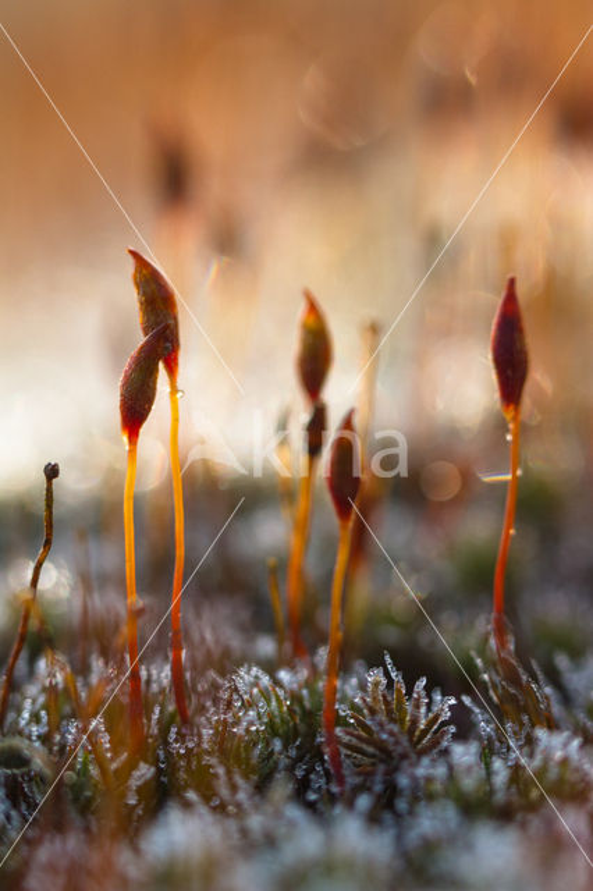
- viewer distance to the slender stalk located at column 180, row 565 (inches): 2.3
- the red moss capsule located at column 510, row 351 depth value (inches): 2.3
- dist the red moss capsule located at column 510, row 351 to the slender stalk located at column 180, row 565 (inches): 1.0
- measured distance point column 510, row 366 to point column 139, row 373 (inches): 0.9
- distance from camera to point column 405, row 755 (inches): 2.1
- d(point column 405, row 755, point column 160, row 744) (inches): 0.6
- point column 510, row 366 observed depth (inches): 2.3
